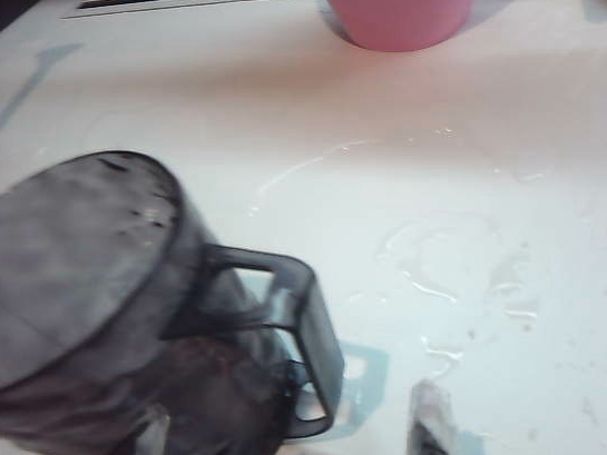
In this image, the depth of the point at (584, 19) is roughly 11.1 in.
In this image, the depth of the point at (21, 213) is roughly 6.1 in.
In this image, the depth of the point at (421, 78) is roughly 11.6 in.
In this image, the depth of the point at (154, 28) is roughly 18.4 in.
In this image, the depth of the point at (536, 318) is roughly 7.0 in.
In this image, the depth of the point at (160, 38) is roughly 17.7 in.
